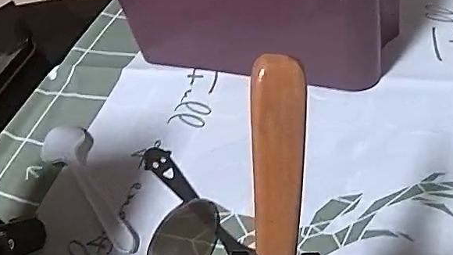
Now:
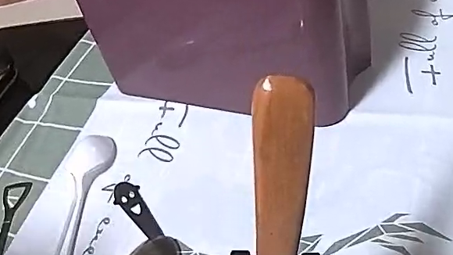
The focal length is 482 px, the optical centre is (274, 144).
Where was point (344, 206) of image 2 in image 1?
[383, 165]
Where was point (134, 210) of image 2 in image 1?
[167, 174]
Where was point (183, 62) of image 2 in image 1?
[215, 28]
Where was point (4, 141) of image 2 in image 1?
[24, 112]
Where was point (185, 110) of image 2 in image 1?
[215, 77]
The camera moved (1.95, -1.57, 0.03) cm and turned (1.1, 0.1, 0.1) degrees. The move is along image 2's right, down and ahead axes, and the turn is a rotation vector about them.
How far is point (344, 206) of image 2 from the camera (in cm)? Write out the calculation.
Same point in image 1: (383, 165)
Lens distortion: small
With the camera's turn undone = (383, 165) rotated by (-1.1, -0.1, -0.1) degrees = (382, 174)
Shift in x = 382 − 344 = 38 px
Pixels from centre = 382 − 274 = 108 px
Depth = (focal length × move right − pixels from centre × move ahead) ÷ shift = (482 × 1.95 − 108 × 0.03) ÷ 38 = (939.9 − 3.24) ÷ 38 = 936.66 ÷ 38 = 24.6 cm
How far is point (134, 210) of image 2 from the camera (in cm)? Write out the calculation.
Same point in image 1: (167, 174)
Lens distortion: too large to triangulate
Depth ≈ 27.2 cm
